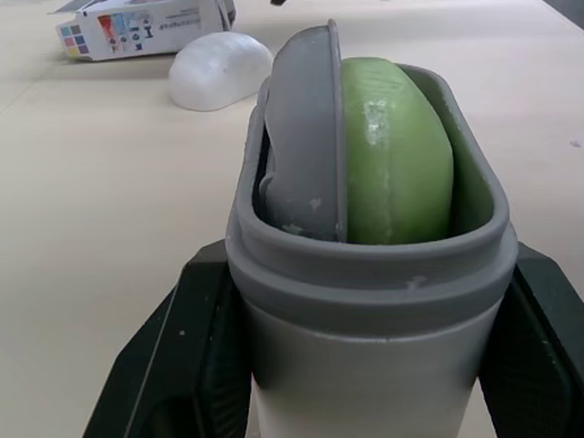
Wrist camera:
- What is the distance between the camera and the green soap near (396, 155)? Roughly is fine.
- 3 inches
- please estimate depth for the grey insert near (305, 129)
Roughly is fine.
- 3 inches
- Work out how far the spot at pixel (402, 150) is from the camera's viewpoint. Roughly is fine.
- 3 inches
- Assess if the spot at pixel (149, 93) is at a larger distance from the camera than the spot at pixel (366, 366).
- yes
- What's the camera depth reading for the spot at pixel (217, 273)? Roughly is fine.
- 3 inches
